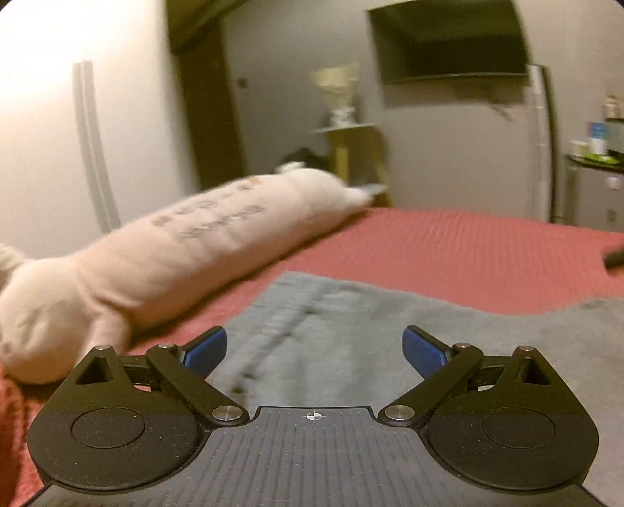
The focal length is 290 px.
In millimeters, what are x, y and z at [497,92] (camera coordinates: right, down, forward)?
(1055, -970, 1244)

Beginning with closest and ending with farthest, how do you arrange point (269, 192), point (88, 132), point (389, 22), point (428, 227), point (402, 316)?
point (402, 316), point (269, 192), point (428, 227), point (88, 132), point (389, 22)

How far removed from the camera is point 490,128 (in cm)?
137.3

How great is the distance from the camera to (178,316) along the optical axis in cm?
35.9

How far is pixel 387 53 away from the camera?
1.437 m

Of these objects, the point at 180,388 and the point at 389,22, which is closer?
the point at 180,388

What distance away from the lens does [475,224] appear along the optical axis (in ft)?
1.599

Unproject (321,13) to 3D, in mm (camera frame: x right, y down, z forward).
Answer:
(47, -1740, 1521)

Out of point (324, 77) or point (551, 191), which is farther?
point (324, 77)

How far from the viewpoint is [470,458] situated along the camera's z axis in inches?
1.67

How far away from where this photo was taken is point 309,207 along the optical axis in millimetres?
463

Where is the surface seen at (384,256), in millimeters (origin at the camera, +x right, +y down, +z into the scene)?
(106, -6, 436)

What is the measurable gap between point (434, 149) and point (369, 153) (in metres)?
0.439

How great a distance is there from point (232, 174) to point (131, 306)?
253.8 cm

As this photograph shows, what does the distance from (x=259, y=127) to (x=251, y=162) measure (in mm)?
354

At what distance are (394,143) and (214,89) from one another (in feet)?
5.827

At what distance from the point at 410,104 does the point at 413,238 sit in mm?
1529

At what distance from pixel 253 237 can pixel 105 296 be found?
0.704ft

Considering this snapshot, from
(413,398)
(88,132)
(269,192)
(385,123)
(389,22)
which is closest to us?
(413,398)

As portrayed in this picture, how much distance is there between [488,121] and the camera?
4.472ft

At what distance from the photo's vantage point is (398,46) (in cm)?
138.0

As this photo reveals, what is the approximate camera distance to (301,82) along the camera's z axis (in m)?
1.893

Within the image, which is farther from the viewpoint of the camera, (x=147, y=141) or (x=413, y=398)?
(x=147, y=141)
